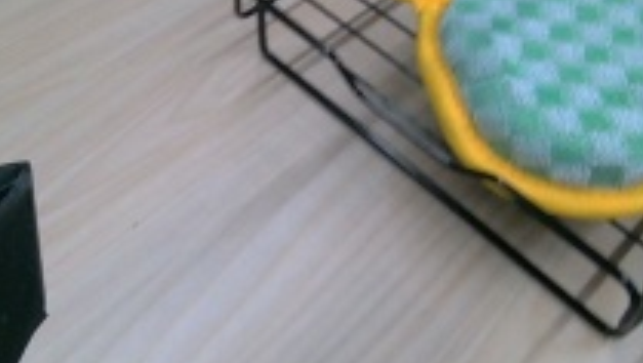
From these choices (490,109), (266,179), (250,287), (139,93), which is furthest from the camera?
(139,93)

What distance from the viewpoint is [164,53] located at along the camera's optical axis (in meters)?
0.324

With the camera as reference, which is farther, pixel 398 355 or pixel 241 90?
pixel 241 90

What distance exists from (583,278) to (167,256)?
0.164 metres

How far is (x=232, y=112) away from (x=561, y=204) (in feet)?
0.487

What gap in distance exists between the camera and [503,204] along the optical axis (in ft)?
0.937

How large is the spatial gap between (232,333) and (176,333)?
0.021 metres

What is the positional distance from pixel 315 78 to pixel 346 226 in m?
0.081

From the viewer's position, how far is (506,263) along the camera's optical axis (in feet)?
0.892

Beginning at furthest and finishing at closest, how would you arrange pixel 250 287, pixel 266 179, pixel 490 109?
pixel 266 179 > pixel 250 287 > pixel 490 109

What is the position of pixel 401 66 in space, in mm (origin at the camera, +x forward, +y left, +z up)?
(326, -38, 56)

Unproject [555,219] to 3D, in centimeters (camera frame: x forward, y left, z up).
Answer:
(27.1, -9.2, -1.5)

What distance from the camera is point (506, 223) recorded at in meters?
0.281

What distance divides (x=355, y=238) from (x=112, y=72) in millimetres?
144

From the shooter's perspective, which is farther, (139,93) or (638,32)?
(139,93)

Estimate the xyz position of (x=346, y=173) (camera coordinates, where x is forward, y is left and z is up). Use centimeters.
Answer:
(29.1, -1.0, 0.3)

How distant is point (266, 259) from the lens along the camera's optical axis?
0.876 feet

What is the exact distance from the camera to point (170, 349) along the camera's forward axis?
24.5 centimetres

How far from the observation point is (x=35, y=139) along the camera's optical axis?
292 mm

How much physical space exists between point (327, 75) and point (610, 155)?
0.460ft

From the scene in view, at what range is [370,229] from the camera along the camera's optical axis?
0.909ft

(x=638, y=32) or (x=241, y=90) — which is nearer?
(x=638, y=32)

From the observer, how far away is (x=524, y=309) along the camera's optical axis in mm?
262
